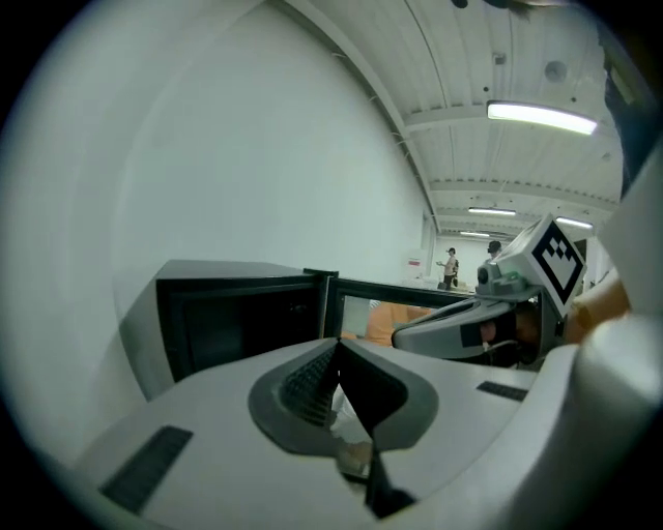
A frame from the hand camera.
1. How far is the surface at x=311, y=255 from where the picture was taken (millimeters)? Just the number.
863
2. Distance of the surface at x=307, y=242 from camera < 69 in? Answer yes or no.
yes
